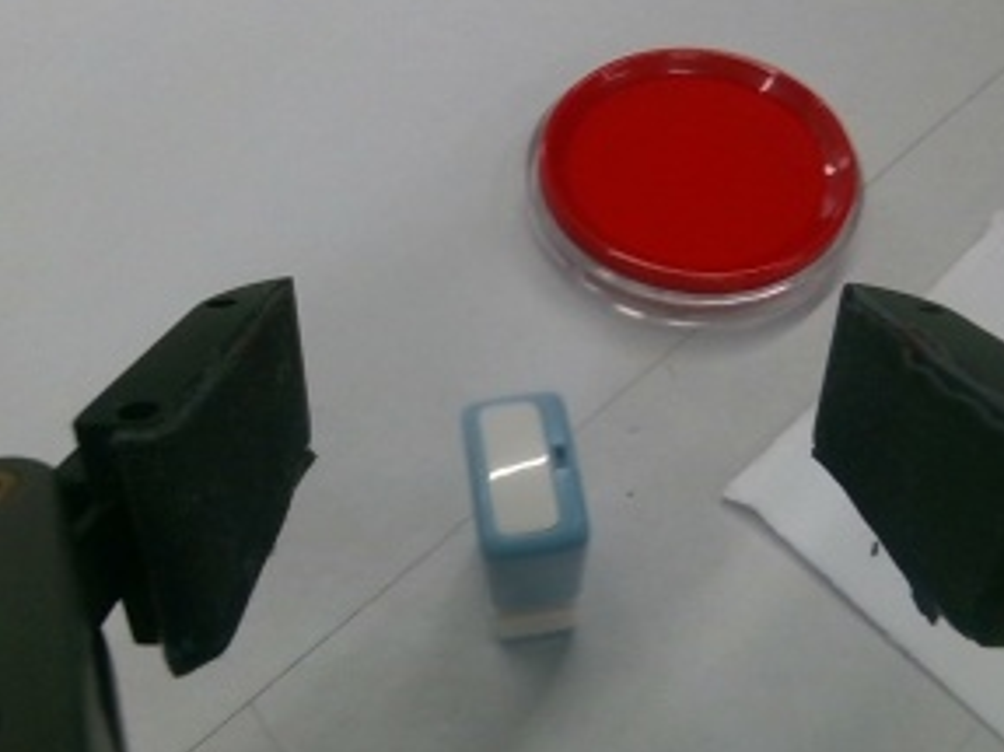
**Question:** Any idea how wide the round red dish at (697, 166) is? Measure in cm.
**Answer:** around 7.4 cm

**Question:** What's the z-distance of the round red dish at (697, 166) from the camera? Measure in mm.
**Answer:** around 183 mm

